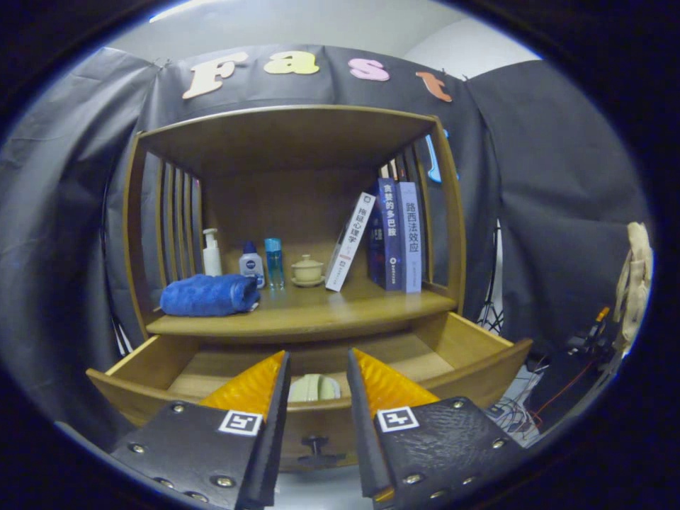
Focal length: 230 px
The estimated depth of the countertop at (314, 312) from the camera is 0.37m.
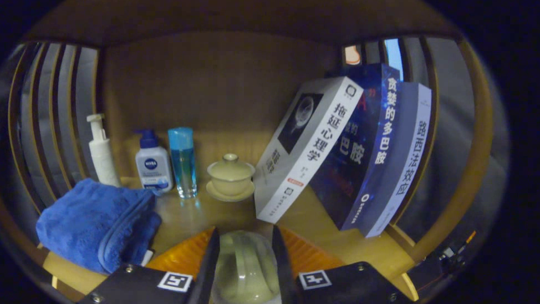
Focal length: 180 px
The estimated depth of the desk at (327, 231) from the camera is 0.24m.
